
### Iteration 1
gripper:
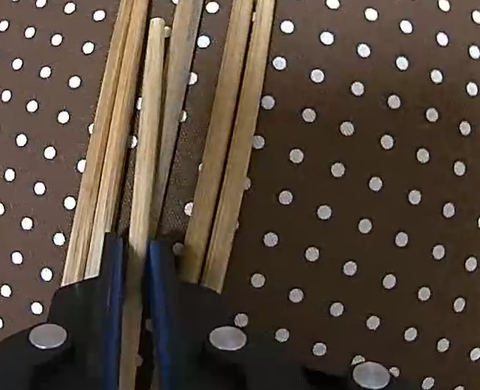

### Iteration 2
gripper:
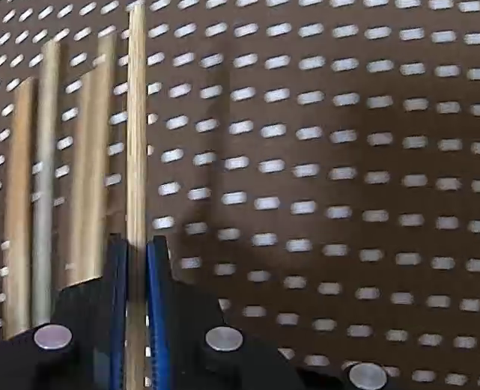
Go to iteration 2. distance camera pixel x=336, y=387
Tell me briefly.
8 centimetres, roughly.

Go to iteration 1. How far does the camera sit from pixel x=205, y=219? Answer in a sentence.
That's 11 centimetres.

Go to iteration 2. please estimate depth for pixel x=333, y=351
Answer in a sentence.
Its depth is about 14 centimetres.

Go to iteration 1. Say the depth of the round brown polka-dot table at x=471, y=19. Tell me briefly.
Around 11 centimetres.

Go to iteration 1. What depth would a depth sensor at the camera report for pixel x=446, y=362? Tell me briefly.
Somewhere near 11 centimetres.

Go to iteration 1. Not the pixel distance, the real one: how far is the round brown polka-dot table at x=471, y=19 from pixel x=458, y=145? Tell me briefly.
Somewhere around 4 centimetres.

